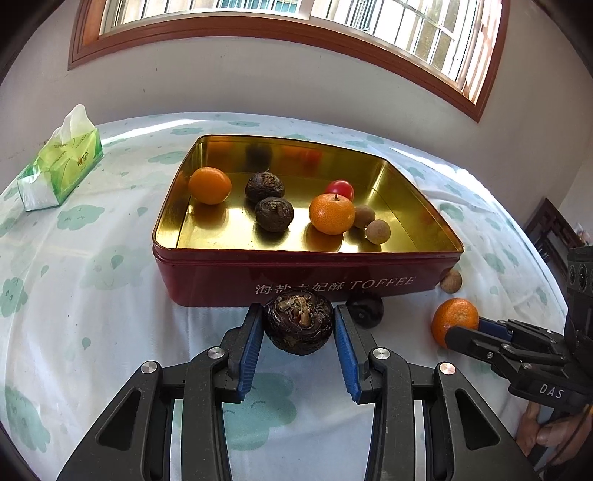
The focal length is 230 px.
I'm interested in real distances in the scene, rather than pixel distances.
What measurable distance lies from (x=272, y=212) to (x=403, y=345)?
14.7 centimetres

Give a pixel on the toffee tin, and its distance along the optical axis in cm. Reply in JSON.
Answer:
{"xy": [297, 274], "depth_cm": 12.7}

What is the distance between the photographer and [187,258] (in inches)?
4.07

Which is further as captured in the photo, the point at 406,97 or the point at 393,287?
the point at 406,97

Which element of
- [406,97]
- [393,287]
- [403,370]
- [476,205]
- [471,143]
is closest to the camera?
[403,370]

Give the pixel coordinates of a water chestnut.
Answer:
[298,321]

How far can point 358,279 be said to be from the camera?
0.143 meters

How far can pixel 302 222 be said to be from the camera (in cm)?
21.6

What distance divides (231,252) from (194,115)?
47.8cm

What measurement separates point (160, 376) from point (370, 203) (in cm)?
27.4

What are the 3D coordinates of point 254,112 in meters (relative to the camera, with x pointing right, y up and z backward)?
(-0.127, 0.398, -0.559)

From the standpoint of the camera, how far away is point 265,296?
0.450ft

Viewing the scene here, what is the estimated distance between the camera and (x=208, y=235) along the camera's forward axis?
17.9cm

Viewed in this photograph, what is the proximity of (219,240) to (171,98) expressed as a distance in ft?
1.955

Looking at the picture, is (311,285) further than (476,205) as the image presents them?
No

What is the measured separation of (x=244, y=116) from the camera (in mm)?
449

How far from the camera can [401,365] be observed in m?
0.070

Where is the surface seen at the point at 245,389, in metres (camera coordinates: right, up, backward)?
(-0.019, -0.051, -0.071)

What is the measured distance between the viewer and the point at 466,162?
0.773m
